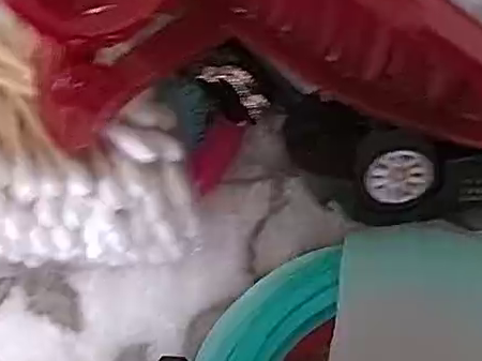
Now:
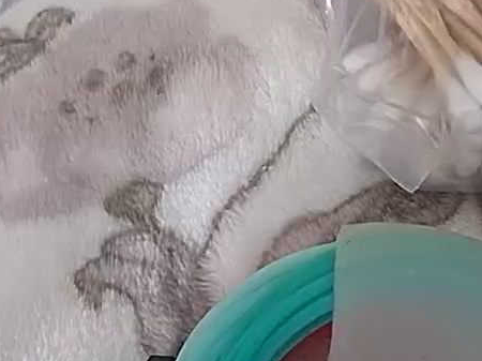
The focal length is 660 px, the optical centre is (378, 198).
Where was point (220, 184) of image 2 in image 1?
out of view
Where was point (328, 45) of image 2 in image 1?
out of view
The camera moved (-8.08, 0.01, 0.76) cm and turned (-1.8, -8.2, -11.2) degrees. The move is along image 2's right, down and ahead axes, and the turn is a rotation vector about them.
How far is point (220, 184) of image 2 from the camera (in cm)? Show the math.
Same point in image 1: out of view, so can't triangulate
Estimated depth ≈ 13.1 cm
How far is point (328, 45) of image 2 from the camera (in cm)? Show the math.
Same point in image 1: out of view, so can't triangulate
Estimated depth ≈ 14.4 cm
